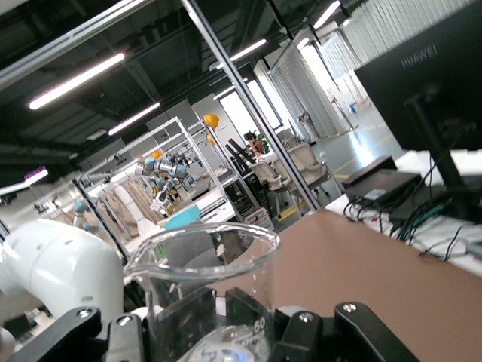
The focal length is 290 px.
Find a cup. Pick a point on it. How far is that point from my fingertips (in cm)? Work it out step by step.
Where the fingertips would meet: pixel (223, 288), depth ≈ 16.4 cm
Cup: pixel (205, 275), depth ≈ 8.9 cm
Forward = object depth - fingertip depth = 8.9 - 16.4 = -7.5 cm
Right of the fingertips ≈ -0.1 cm
Down from the fingertips ≈ -3.1 cm
Straight-line distance = sqrt(forward^2 + right^2 + down^2) = sqrt((-7.5)^2 + (-0.1)^2 + (-3.1)^2) = 8.1 cm
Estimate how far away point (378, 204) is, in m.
0.970
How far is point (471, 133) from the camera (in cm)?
67.0
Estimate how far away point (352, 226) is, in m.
0.994
